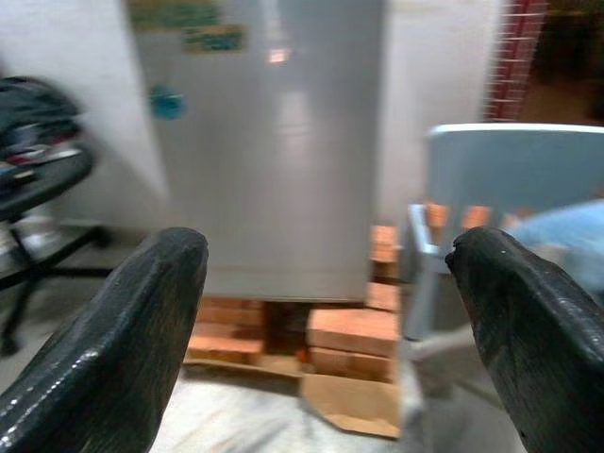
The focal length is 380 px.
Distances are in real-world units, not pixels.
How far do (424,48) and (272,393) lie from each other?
926 mm

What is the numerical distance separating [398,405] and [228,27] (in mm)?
838

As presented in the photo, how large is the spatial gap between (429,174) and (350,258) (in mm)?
249

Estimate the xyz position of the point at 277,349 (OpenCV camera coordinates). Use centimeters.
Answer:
(-6.9, 35.0, 104.6)

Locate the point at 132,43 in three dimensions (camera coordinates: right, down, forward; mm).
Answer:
(-295, -309, 654)

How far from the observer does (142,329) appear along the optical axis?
0.06 m

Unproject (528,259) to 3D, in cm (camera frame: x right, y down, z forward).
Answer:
(4.5, 0.7, 7.6)

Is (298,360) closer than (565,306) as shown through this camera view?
No

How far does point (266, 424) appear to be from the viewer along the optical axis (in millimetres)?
881

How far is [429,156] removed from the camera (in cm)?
78.0

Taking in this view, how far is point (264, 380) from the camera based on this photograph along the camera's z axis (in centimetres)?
97.2

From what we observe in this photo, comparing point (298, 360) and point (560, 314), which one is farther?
point (298, 360)

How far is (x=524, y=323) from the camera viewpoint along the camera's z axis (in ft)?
0.23

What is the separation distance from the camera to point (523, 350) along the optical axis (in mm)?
71

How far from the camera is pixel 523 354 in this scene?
0.235 feet

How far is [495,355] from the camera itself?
0.08 m

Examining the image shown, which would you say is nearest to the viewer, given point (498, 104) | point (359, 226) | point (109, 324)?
point (109, 324)

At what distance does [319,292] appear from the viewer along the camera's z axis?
35.68 inches

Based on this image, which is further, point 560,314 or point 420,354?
point 420,354

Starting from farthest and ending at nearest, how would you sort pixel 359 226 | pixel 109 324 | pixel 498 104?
pixel 498 104 → pixel 359 226 → pixel 109 324

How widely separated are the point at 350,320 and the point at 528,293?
2.800 feet

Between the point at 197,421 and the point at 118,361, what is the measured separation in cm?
97.4

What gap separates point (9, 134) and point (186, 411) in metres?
0.89
